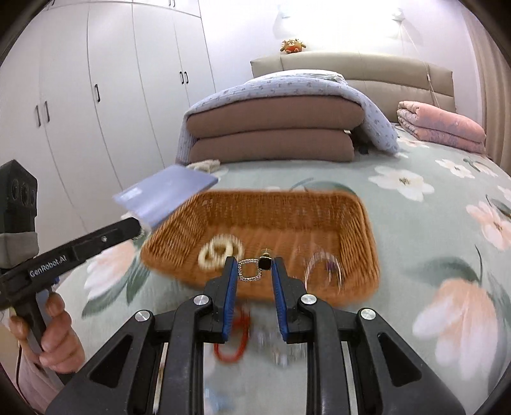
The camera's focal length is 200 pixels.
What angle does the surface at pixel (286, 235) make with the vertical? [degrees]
89
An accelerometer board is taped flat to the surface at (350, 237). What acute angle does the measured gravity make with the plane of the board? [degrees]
21
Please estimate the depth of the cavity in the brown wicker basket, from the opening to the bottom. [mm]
52
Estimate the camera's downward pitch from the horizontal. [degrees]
31
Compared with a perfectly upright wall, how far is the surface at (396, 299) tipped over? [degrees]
90
